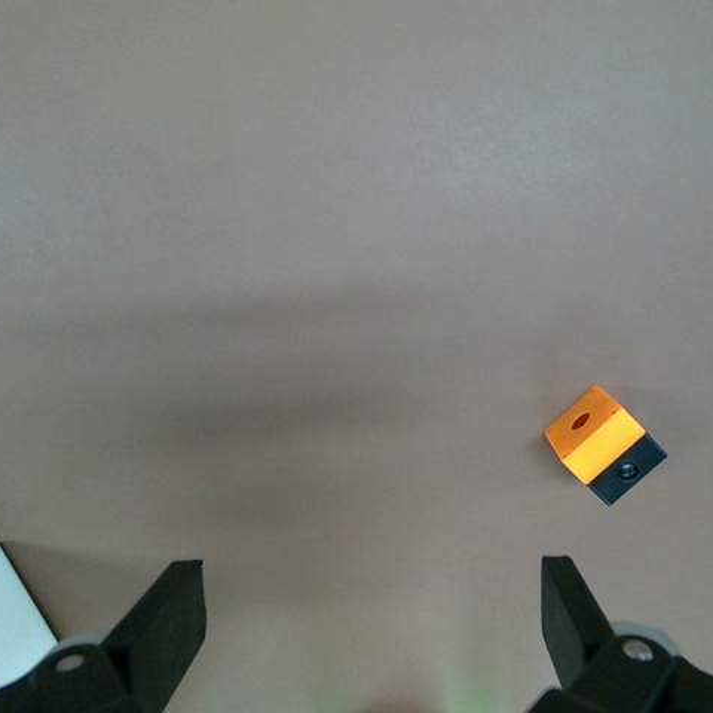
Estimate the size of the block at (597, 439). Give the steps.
Real size ~ 9.2 cm
Edges: (569, 409), (637, 482)
Apparent size = sqrt((637 - 569)**2 + (482 - 409)**2) = 100 px
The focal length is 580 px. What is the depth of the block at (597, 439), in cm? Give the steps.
Depth = focal length * real size / apparent size = 580 * 9.2 / 100 = 53.4 cm
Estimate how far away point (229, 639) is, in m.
0.644
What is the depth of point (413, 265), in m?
0.545
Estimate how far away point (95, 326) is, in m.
0.557
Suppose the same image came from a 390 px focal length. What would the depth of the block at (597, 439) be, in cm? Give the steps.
Depth = focal length * real size / apparent size = 390 * 9.2 / 100 = 35.9 cm
